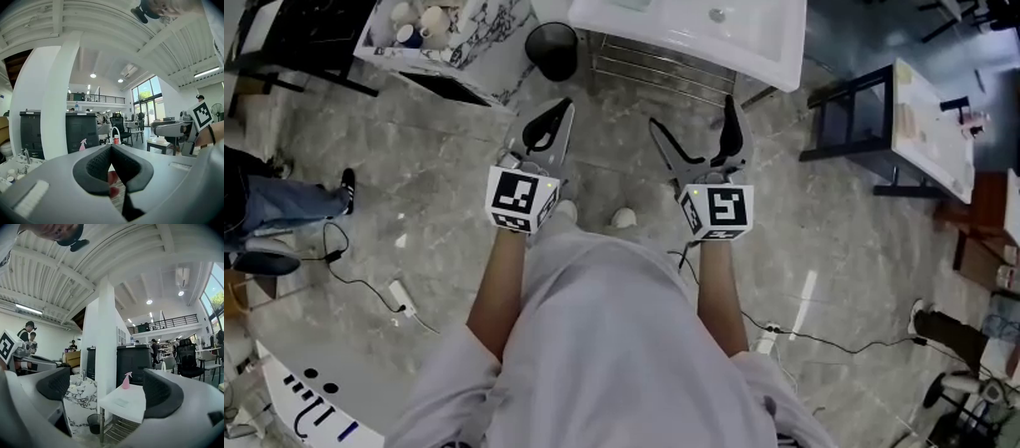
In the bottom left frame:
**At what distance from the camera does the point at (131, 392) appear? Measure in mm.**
Its depth is about 578 mm.

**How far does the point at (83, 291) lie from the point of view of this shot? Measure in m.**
I'd estimate 1.618 m.

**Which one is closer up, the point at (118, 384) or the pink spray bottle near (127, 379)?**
The pink spray bottle near (127, 379) is closer.

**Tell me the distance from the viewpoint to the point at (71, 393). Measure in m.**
About 0.487 m from the camera.

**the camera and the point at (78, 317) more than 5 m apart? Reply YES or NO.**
NO

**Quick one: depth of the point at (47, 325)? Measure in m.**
It's about 2.724 m away.

